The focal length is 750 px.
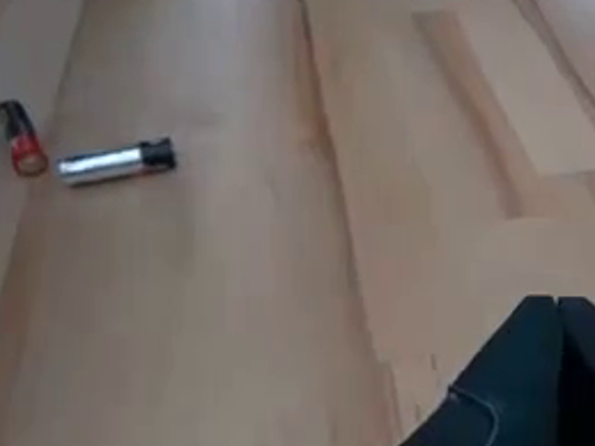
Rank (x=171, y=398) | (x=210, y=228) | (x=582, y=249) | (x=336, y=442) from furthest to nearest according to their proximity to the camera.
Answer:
(x=210, y=228) > (x=582, y=249) > (x=171, y=398) > (x=336, y=442)

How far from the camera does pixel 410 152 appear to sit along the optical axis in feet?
1.208

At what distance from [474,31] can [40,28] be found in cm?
26.3

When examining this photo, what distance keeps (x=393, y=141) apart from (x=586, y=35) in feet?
0.537

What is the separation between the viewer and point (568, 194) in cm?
33.4

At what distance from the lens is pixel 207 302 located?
0.311m

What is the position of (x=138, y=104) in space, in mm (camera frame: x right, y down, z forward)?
(-80, -63, 421)

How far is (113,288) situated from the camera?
1.060 feet

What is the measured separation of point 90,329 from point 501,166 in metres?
0.192

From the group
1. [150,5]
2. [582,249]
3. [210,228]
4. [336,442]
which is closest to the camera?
[336,442]

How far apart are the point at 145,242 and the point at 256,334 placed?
0.241ft

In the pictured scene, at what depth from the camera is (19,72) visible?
0.457 metres

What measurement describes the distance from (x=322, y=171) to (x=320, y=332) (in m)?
0.098

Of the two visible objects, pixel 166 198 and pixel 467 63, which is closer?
pixel 166 198

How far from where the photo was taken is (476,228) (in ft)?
1.063

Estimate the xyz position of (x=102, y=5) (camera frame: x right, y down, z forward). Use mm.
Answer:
(-120, -139, 513)

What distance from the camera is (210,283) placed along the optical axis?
319 millimetres

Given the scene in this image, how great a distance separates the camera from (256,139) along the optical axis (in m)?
0.389

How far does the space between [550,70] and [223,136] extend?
0.612 ft

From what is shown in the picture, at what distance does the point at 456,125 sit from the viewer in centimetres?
38.1

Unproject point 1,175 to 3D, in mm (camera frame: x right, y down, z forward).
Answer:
(-133, -22, 387)

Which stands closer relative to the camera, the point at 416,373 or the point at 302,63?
the point at 416,373

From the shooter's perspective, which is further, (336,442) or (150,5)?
(150,5)
